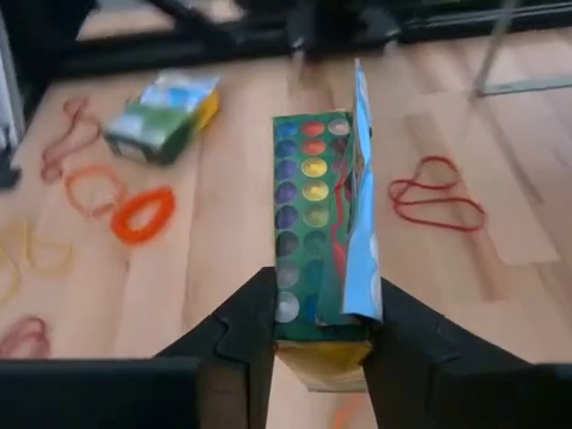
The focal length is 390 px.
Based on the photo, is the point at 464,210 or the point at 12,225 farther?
the point at 12,225

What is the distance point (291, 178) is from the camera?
0.11 meters

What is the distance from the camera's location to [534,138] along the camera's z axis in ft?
1.15

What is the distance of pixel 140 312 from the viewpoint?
27.5 cm

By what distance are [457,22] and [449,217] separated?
0.29m

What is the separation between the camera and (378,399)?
0.275 feet

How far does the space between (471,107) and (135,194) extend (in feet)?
1.10

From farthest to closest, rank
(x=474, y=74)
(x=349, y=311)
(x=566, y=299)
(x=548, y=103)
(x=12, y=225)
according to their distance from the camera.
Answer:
(x=474, y=74), (x=548, y=103), (x=12, y=225), (x=566, y=299), (x=349, y=311)

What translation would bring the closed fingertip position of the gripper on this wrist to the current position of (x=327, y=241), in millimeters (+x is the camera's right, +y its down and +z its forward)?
(0, -13, -13)

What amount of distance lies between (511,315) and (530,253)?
0.06 metres

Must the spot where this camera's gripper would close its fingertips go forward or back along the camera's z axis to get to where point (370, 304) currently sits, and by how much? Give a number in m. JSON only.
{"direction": "back", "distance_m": 0.032}

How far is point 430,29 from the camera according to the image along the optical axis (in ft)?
1.51

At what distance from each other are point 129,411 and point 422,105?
1.344 ft

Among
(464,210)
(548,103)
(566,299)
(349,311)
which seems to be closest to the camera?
(349,311)

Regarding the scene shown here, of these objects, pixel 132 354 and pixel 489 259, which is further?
pixel 489 259

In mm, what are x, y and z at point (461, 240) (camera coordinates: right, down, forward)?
(133, 19, 291)

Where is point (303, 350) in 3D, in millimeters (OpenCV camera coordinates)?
(4, 32, 90)

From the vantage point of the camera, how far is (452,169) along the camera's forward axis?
33.6 cm

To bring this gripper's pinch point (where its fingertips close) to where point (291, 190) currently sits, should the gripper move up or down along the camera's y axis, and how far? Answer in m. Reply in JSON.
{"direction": "up", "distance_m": 0.026}

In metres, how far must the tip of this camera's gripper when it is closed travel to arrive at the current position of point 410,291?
0.18

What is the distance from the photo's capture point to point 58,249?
1.035 feet

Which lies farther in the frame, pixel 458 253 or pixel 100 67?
pixel 100 67

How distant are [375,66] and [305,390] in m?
0.36

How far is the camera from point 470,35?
18.29 inches

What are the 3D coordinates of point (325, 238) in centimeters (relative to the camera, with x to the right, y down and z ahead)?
(1.0, 0.6, 9.7)

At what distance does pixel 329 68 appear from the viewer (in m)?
0.45
